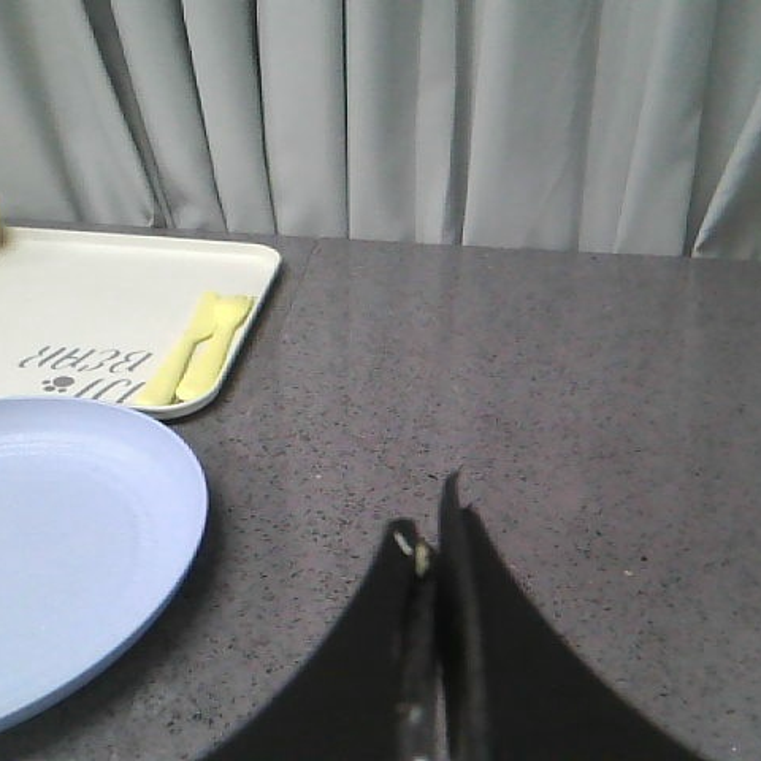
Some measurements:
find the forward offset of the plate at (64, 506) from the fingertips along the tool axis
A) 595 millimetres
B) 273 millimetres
B
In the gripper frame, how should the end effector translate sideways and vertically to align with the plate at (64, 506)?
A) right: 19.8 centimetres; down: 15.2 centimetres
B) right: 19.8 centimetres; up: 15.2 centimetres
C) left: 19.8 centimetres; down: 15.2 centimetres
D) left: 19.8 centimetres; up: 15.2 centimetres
C
